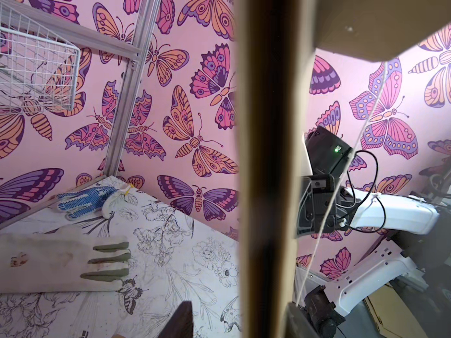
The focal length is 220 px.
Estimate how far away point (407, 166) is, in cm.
70.9
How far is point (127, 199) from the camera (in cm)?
73.6
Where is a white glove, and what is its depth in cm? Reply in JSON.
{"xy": [64, 261], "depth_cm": 46.8}
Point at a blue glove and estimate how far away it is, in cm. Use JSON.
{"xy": [81, 203], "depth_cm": 61.1}
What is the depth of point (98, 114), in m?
0.662
